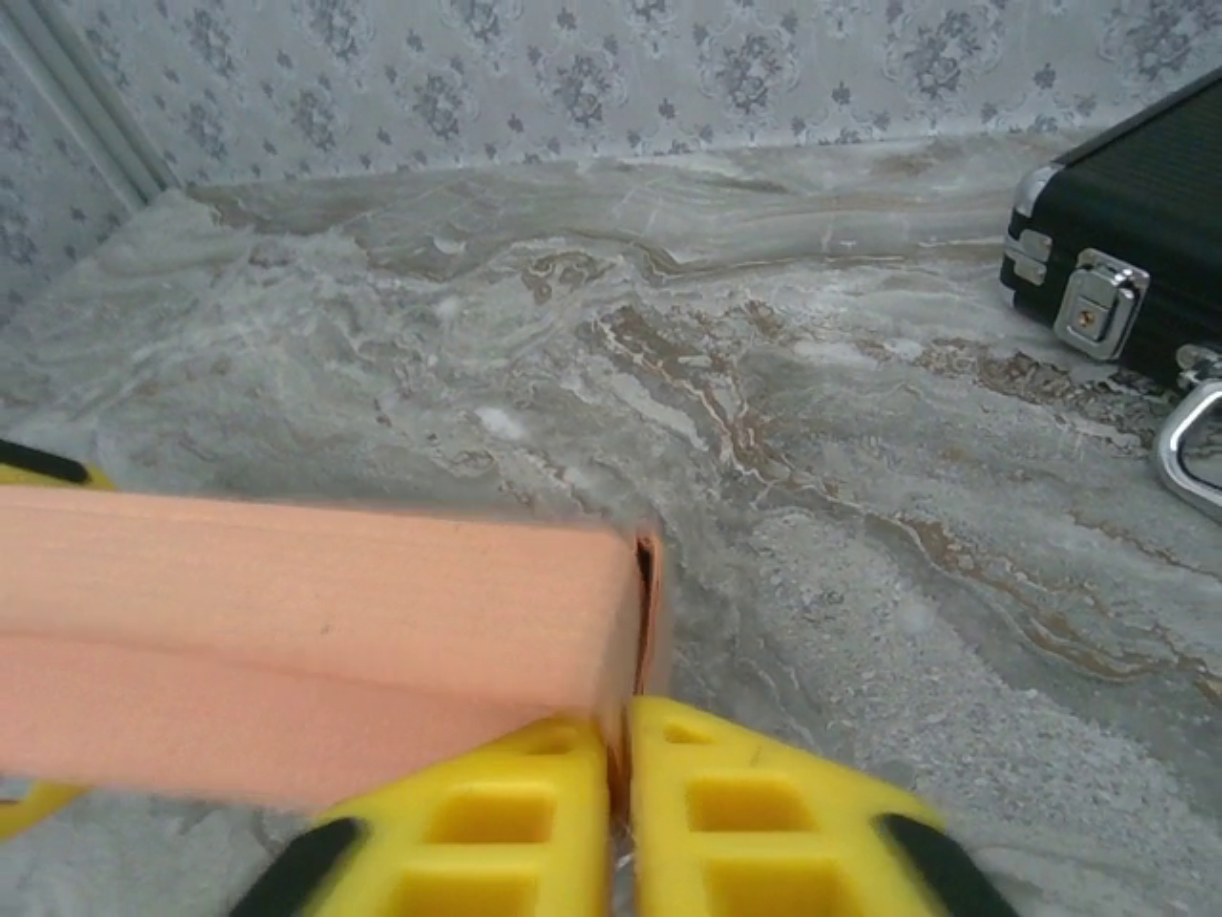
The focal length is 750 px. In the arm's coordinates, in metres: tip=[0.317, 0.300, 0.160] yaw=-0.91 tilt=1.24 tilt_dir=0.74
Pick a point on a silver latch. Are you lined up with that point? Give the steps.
Silver latch: at (1104, 291)
Going straight down, the gripper lands: below the picture
Offset right in the picture ≈ 0.162 m
Offset up in the picture ≈ 0.193 m
Picture right, in the arm's axes = (cos(yaw), sin(yaw)) = (cos(-0.91), sin(-0.91)) = (0.614, -0.790)
Picture up, in the arm's axes = (-sin(yaw), cos(yaw)) = (0.790, 0.614)
Move = offset right × picture right + offset up × picture up = 0.162 × (0.614, -0.790) + 0.193 × (0.790, 0.614) = (0.252, -0.009) m
Target = tip + move = (0.317, 0.300) + (0.252, -0.009) = (0.569, 0.291) m
Distance to move = √(0.252² + (-0.009)²) = 0.252 m
Lined up (within 0.02 m)? 0.252 ≥ 0.02, so no
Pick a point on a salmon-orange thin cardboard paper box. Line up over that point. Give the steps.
Salmon-orange thin cardboard paper box: at (260, 654)
Going straight down, the gripper lands: below the picture
Offset right in the picture ≈ -0.041 m
Offset up in the picture ≈ 0.008 m
Picture right, in the arm's axes = (cos(yaw), sin(yaw)) = (cos(-0.91), sin(-0.91)) = (0.614, -0.790)
Picture up, in the arm's axes = (-sin(yaw), cos(yaw)) = (0.790, 0.614)
Move = offset right × picture right + offset up × picture up = -0.041 × (0.614, -0.790) + 0.008 × (0.790, 0.614) = (-0.019, 0.037) m
Target = tip + move = (0.317, 0.300) + (-0.019, 0.037) = (0.298, 0.337) m
Distance to move = √((-0.019)² + 0.037²) = 0.042 m
Lined up to begin with (within 0.02 m)? 0.042 ≥ 0.02, so no
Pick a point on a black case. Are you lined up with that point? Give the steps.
Black case: at (1114, 239)
Going straight down, the gripper lands: below the picture
Offset right in the picture ≈ 0.166 m
Offset up in the picture ≈ 0.203 m
Picture right, in the arm's axes = (cos(yaw), sin(yaw)) = (cos(-0.91), sin(-0.91)) = (0.614, -0.790)
Picture up, in the arm's axes = (-sin(yaw), cos(yaw)) = (0.790, 0.614)
Move = offset right × picture right + offset up × picture up = 0.166 × (0.614, -0.790) + 0.203 × (0.790, 0.614) = (0.262, -0.006) m
Target = tip + move = (0.317, 0.300) + (0.262, -0.006) = (0.579, 0.294) m
Distance to move = √(0.262² + (-0.006)²) = 0.262 m
Lined up (within 0.02 m)? 0.262 ≥ 0.02, so no
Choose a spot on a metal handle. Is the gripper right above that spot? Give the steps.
Metal handle: at (1173, 447)
Going straight down, the gripper lands: below the picture
Offset right in the picture ≈ 0.166 m
Offset up in the picture ≈ 0.141 m
Picture right, in the arm's axes = (cos(yaw), sin(yaw)) = (cos(-0.91), sin(-0.91)) = (0.614, -0.790)
Picture up, in the arm's axes = (-sin(yaw), cos(yaw)) = (0.790, 0.614)
Move = offset right × picture right + offset up × picture up = 0.166 × (0.614, -0.790) + 0.141 × (0.790, 0.614) = (0.213, -0.045) m
Target = tip + move = (0.317, 0.300) + (0.213, -0.045) = (0.530, 0.255) m
Distance to move = √(0.213² + (-0.045)²) = 0.218 m
Lined up (within 0.02 m)? 0.218 ≥ 0.02, so no
